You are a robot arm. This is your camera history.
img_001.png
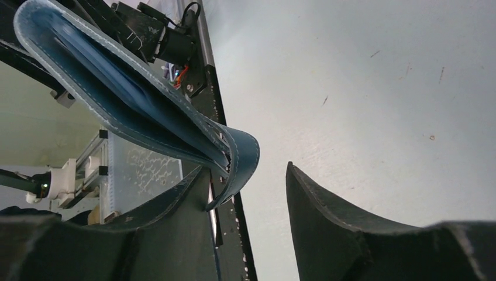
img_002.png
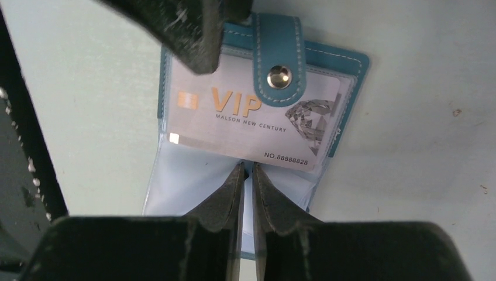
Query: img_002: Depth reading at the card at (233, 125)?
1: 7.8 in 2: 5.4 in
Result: 2: 5.4 in
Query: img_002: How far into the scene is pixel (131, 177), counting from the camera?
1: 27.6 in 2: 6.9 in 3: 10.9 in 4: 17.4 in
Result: 2: 6.9 in
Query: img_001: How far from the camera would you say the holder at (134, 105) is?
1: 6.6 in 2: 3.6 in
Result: 2: 3.6 in
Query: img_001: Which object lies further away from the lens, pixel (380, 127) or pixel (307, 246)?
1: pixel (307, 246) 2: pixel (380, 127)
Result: 2: pixel (380, 127)
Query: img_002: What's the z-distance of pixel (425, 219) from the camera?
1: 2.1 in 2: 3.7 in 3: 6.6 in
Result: 3: 6.6 in
